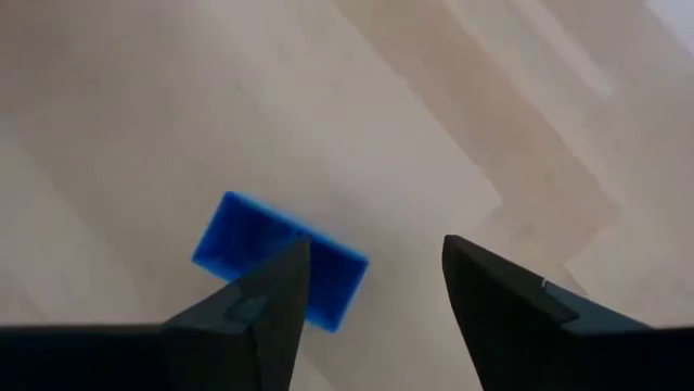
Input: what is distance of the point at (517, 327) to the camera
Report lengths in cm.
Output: 7.0 cm
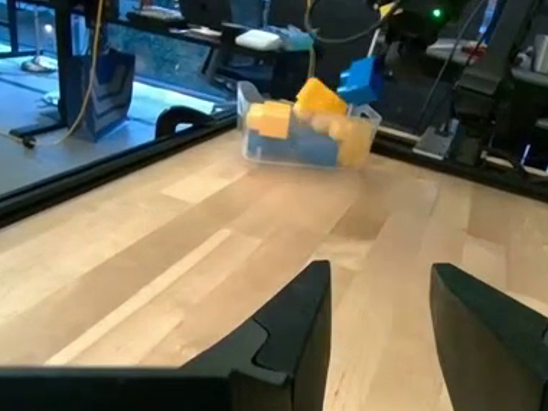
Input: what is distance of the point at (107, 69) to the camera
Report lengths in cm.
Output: 288.6 cm
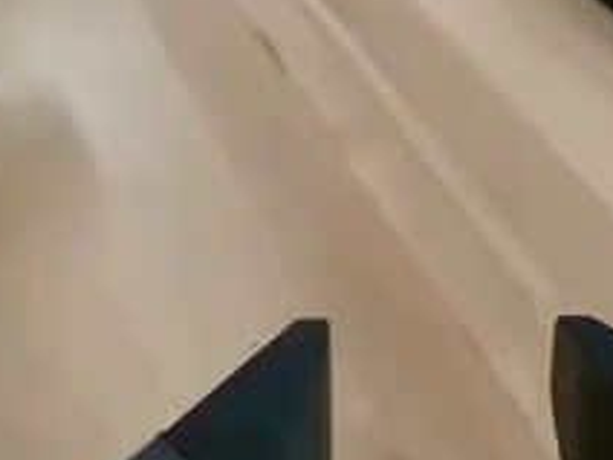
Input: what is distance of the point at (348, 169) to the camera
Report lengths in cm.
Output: 43.3 cm
